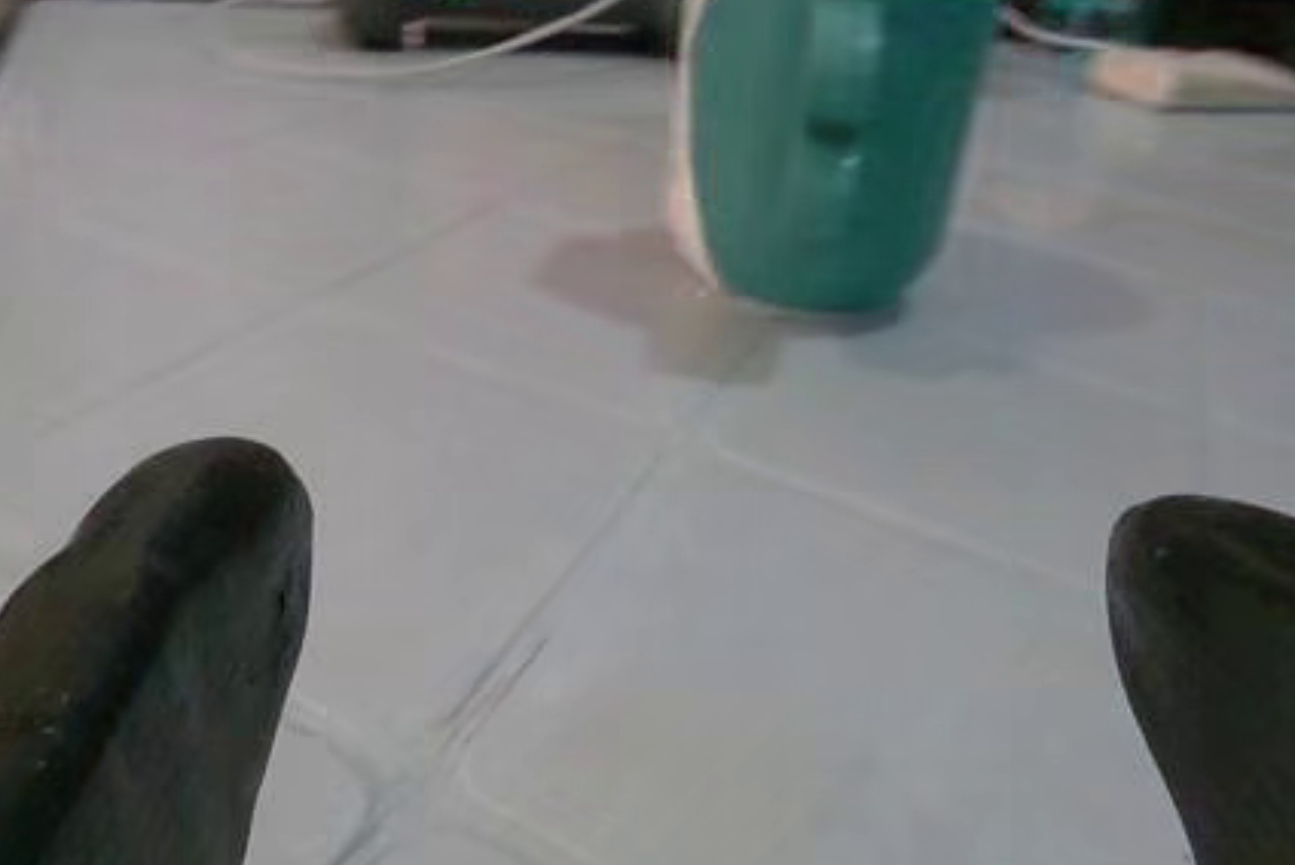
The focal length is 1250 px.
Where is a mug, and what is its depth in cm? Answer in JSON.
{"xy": [835, 102], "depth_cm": 27.3}
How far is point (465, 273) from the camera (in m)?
0.33
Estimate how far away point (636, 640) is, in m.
0.20
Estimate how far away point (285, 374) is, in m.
0.27
